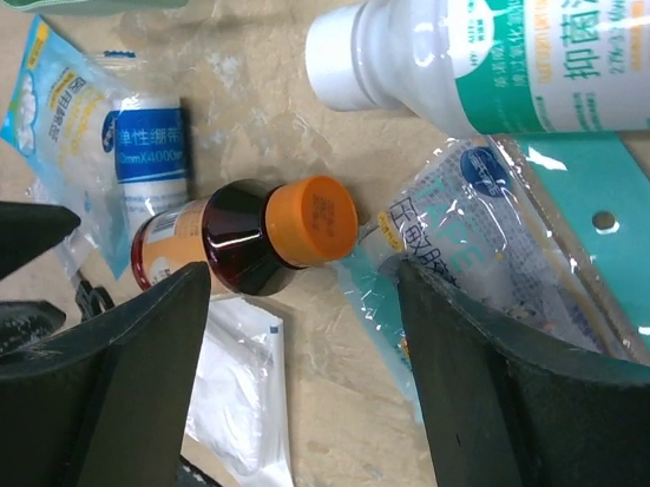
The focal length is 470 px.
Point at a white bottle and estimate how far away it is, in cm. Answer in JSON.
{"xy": [522, 28], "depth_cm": 8.2}
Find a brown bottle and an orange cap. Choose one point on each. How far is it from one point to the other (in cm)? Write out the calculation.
Brown bottle: pixel (256, 232), depth ≈ 14.7 cm
Orange cap: pixel (312, 215), depth ≈ 13.8 cm
Gap in the image plane ≈ 1.8 cm
Depth gap = 14.7 − 13.8 = 0.9 cm
Total distance = √(gap in the image plane² + depth gap²) = √(1.8² + 0.9²) = 2.0 cm
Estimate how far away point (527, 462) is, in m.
0.066
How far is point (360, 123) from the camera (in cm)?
16.1
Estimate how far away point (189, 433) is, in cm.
26.5
